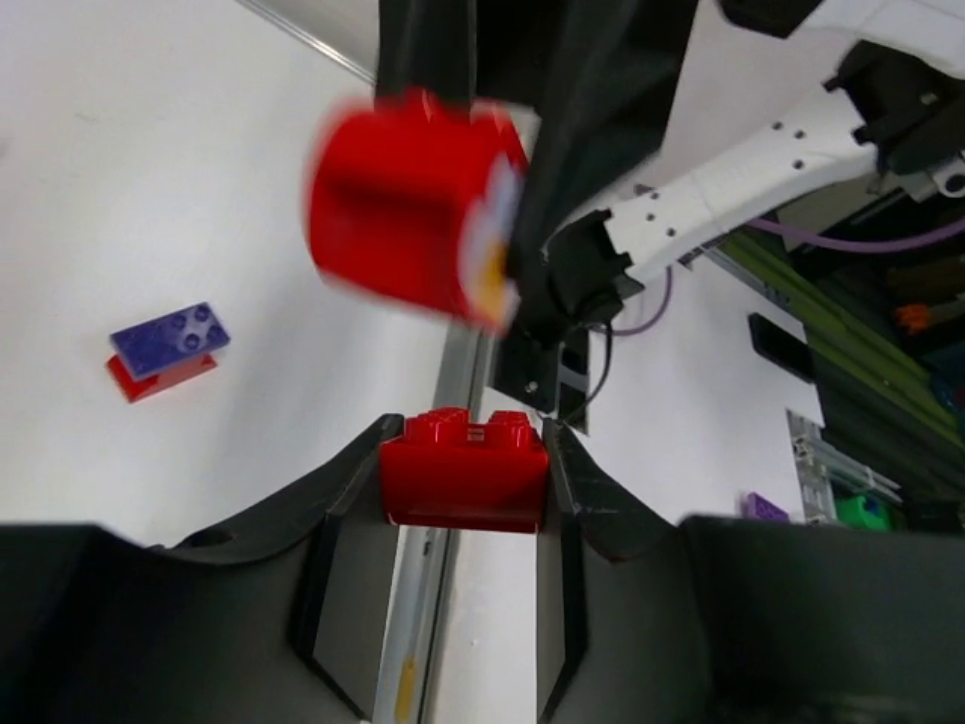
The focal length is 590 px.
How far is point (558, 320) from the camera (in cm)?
57.9
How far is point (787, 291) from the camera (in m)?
3.010
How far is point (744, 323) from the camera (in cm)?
89.8
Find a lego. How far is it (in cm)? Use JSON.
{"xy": [166, 350], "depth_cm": 37.1}
